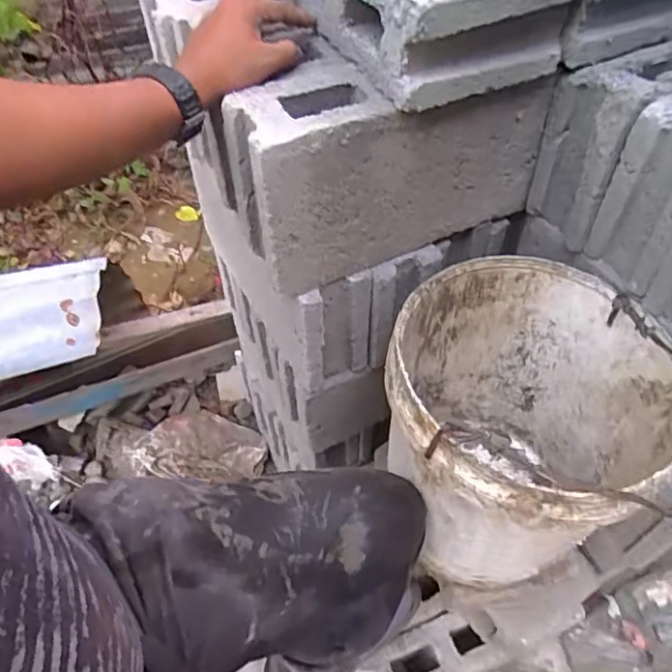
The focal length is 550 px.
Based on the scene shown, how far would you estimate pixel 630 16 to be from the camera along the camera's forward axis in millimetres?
521

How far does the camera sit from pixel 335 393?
804 millimetres

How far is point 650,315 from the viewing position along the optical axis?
58.4 centimetres

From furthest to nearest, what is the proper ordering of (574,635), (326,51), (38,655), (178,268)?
(178,268)
(574,635)
(326,51)
(38,655)

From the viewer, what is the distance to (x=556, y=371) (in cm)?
74.4

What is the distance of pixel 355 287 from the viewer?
2.126 ft

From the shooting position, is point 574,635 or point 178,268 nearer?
point 574,635

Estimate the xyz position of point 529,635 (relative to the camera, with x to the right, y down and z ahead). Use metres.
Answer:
(0.294, 0.455, 0.822)

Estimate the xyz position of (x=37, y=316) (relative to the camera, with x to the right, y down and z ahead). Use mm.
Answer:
(-550, -35, 1022)

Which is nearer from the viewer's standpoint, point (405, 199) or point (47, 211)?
point (405, 199)

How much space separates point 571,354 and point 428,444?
28.7cm

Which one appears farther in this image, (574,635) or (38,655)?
(574,635)

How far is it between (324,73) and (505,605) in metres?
0.760

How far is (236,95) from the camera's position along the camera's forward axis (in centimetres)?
50.4

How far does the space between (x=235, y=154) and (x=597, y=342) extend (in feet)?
1.544

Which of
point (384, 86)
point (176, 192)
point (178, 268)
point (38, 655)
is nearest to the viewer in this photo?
point (38, 655)

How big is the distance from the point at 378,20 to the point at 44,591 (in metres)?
0.479

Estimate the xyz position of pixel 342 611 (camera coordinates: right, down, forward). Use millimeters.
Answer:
(8, 302, 597)

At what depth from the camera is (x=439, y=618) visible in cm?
92.7

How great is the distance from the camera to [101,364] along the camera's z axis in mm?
1368

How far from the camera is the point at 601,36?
53.7cm

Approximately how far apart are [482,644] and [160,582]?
63.6cm

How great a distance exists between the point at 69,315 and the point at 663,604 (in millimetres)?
1395
